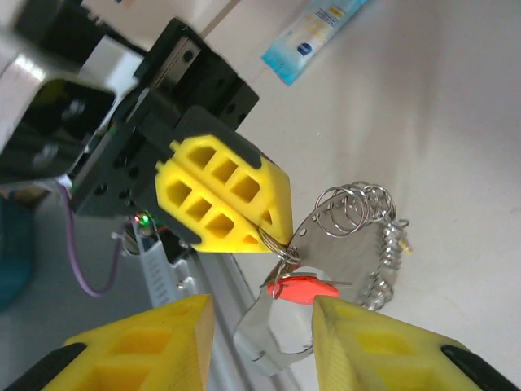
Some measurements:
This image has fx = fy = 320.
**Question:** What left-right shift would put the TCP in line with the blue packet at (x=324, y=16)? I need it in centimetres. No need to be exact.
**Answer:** Something like 8 centimetres right.

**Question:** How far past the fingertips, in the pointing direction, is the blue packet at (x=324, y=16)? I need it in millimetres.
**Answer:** Close to 406 millimetres.

